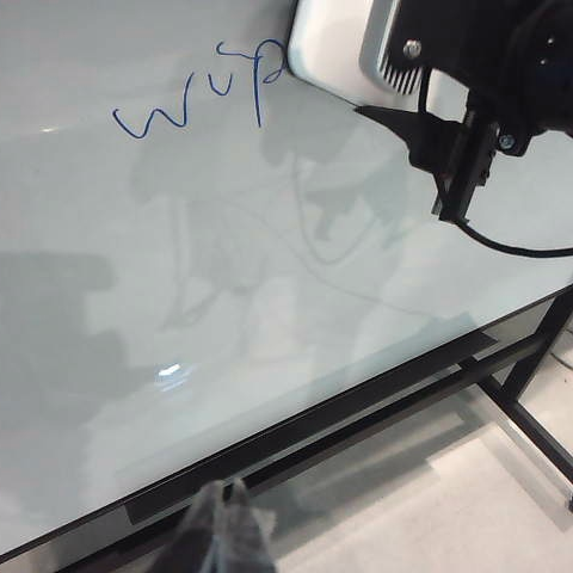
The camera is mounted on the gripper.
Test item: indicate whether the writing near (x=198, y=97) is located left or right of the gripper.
Easy: left.
